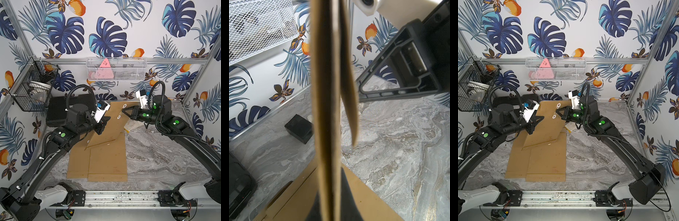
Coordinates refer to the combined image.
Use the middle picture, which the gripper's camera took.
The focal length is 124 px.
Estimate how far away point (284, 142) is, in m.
0.493
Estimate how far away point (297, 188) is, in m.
0.387
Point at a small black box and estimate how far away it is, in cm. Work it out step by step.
Pixel: (299, 128)
Edges: (289, 120), (311, 136)
Span in pixels = sqrt((311 - 289)^2 + (136 - 120)^2) = 27 px
True span: about 11.0 cm
Distance from the camera = focal length * true span / span in pixels = 124 * 11.0 / 27 = 50.5 cm
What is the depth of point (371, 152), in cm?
46.4
